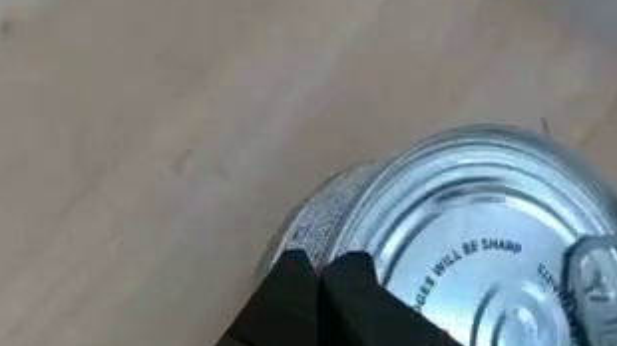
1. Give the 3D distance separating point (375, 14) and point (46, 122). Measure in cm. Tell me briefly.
In the real scene, point (375, 14) and point (46, 122) are separated by 10 centimetres, point to point.
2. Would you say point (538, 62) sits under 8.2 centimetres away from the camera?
No
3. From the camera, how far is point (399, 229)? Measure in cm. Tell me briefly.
Point (399, 229) appears at a camera distance of 13 centimetres.
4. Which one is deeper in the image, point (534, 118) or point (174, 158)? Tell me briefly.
Of the pair point (174, 158) and point (534, 118), the one farther out is point (534, 118).
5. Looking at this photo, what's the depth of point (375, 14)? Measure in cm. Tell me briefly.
From the viewpoint of this photo, point (375, 14) is 19 centimetres away.
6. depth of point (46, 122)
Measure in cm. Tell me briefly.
The camera is separated from point (46, 122) by 17 centimetres.
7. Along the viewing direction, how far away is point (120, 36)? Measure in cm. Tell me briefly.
The camera is separated from point (120, 36) by 18 centimetres.
